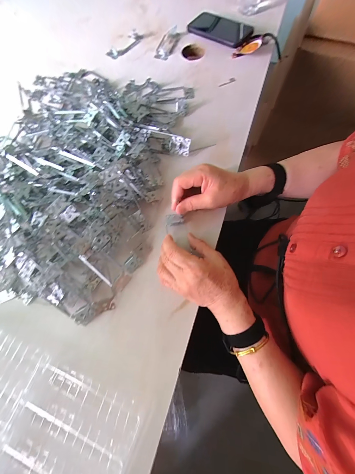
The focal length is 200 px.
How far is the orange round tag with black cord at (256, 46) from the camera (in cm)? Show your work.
Edge pixels: (232, 54), (281, 57)
Actual span ≈ 12.8 cm
Apparent span = √((281 − 232)² + (57 − 54)²) = 49 px
Distance = focal length × actual span / apparent span = 200 × 12.8 / 49 = 52.2 cm
